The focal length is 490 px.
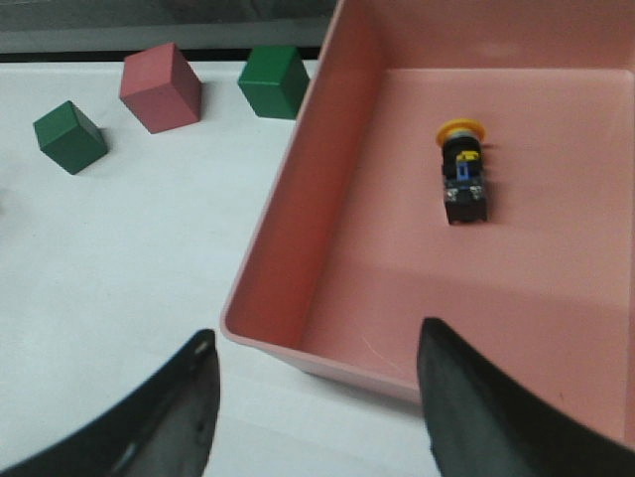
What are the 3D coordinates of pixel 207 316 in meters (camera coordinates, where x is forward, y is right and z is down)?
(0.412, -0.090, 0.075)

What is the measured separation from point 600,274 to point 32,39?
0.707 meters

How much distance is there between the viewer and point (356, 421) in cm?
33.7

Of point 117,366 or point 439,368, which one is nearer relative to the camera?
point 439,368

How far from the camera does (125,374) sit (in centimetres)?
41.0

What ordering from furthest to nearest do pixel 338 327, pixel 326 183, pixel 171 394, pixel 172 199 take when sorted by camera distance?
pixel 172 199
pixel 326 183
pixel 338 327
pixel 171 394

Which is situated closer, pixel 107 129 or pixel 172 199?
pixel 172 199

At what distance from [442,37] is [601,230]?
209mm

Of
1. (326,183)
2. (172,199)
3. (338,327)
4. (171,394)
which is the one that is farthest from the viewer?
(172,199)

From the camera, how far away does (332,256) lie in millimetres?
399

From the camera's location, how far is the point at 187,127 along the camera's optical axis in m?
0.531

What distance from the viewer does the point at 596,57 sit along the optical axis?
1.331 ft

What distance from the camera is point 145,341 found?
0.419 m

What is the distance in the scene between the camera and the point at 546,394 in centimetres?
31.1

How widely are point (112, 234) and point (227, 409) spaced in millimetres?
223

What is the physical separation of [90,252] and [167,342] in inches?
5.51

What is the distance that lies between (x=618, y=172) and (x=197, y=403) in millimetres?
377

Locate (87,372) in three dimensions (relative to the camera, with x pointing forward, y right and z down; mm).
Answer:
(422, -194, 124)

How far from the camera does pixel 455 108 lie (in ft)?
1.434

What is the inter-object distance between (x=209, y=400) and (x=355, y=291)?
11.13 inches

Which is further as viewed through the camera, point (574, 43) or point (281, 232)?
point (574, 43)

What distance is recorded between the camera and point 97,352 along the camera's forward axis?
0.428 metres

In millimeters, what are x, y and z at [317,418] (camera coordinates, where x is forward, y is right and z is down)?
(345, 3, 135)
